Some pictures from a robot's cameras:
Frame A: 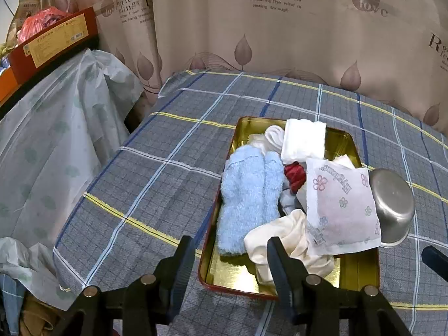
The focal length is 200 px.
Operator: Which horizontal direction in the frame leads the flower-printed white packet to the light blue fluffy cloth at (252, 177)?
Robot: left
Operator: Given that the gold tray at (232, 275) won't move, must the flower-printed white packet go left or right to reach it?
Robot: left
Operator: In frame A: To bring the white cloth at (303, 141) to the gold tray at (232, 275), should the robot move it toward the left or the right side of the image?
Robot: left
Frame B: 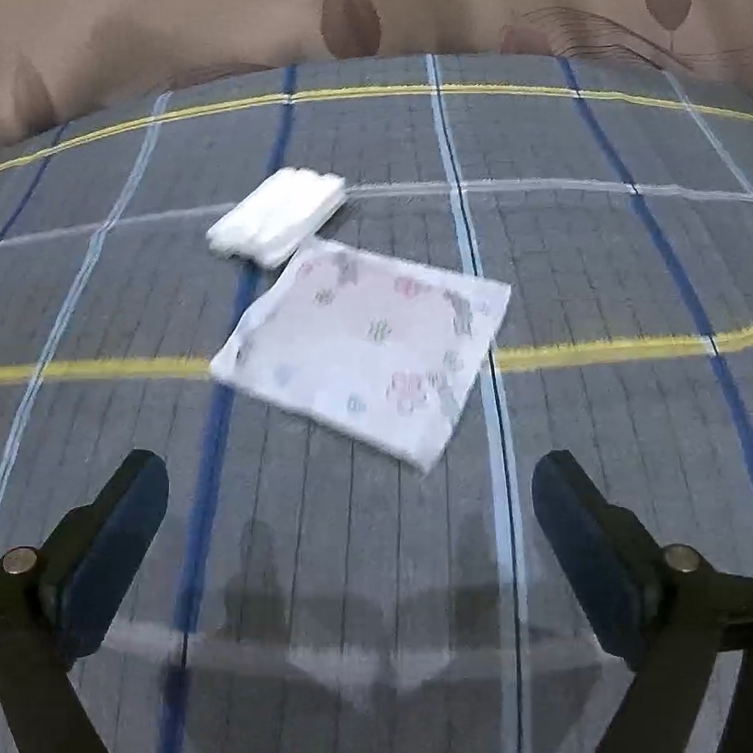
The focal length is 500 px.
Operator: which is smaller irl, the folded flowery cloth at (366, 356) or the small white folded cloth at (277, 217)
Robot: the small white folded cloth
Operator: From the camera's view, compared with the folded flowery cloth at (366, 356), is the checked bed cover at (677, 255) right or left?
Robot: right
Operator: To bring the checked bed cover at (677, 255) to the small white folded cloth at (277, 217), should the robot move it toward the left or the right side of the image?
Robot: left
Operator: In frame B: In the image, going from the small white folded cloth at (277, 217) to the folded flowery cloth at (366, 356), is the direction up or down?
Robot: down
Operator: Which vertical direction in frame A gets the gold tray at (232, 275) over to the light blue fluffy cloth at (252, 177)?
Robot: up
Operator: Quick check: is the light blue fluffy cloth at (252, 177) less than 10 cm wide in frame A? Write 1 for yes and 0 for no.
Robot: 1
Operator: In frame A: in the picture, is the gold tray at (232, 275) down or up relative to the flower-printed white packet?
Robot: down
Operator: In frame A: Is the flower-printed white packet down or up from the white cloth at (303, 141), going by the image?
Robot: down
